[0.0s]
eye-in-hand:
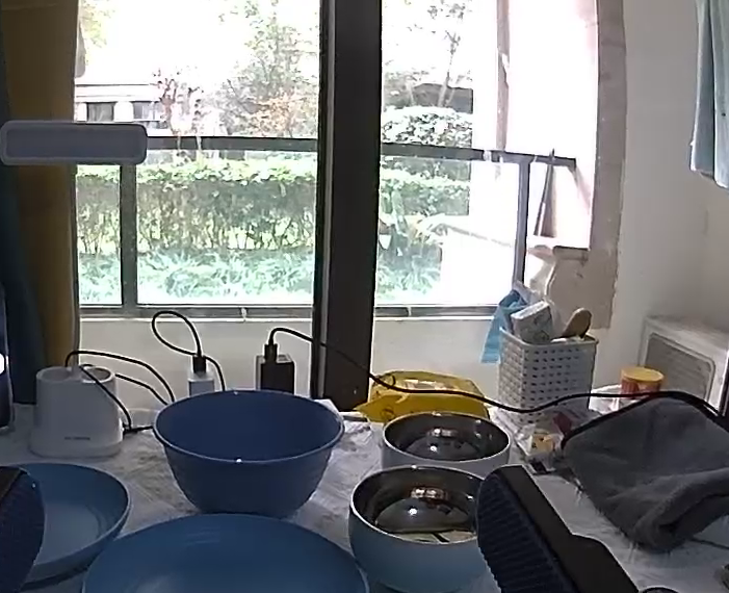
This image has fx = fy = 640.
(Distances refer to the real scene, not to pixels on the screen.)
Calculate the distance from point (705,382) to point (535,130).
Approximately 1.13 meters.
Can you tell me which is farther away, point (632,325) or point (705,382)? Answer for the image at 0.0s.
Point (632,325).
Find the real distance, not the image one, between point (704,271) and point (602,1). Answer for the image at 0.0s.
Approximately 1.18 meters.
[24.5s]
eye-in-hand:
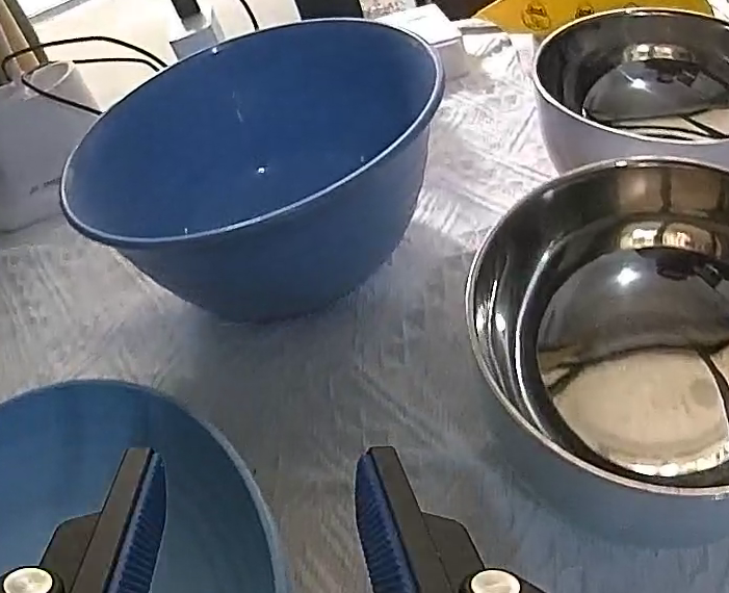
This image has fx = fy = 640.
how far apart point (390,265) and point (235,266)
Approximately 0.09 meters.
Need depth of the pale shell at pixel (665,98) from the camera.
Approximately 0.25 meters.
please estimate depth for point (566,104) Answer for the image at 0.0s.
Approximately 2.33 meters.
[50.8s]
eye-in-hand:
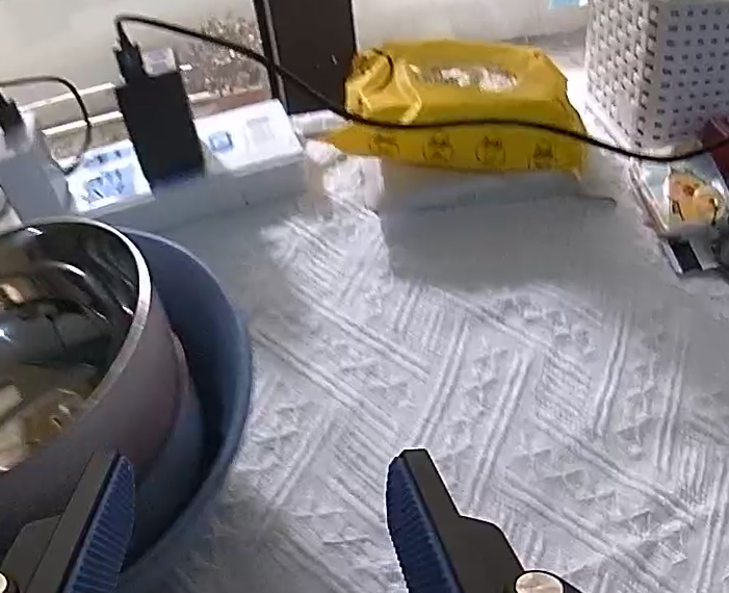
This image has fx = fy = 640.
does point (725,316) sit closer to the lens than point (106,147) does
Yes.
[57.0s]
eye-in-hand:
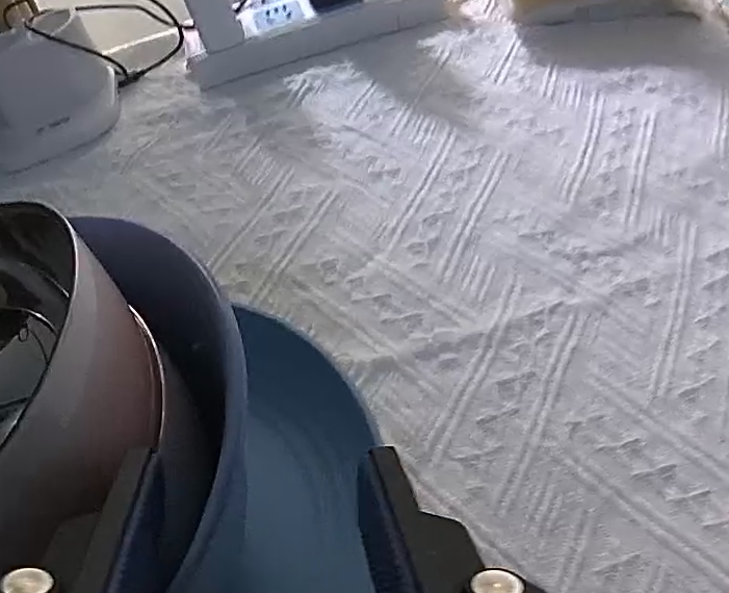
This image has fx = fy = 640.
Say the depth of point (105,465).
Approximately 0.12 meters.
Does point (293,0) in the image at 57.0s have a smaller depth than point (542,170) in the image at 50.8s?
No.
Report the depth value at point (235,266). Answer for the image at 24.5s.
Approximately 0.21 meters.
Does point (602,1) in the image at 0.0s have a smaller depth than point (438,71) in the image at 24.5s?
No.
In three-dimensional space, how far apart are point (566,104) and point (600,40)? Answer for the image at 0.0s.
Approximately 0.30 meters.
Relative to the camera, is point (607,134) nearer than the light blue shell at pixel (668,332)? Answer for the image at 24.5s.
No.
